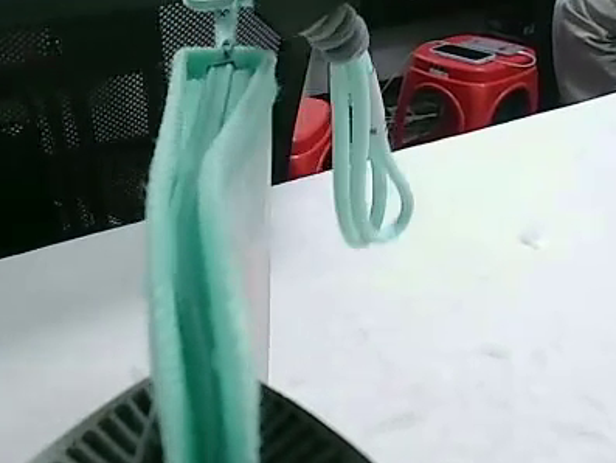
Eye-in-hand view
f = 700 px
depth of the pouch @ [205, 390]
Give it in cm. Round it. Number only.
11
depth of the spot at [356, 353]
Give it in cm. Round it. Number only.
38
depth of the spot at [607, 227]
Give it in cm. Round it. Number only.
46
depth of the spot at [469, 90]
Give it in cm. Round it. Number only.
183
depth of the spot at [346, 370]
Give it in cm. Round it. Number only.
37
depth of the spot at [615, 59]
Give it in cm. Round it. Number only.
163
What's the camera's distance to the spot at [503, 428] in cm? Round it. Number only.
34
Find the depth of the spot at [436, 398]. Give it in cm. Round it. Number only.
35
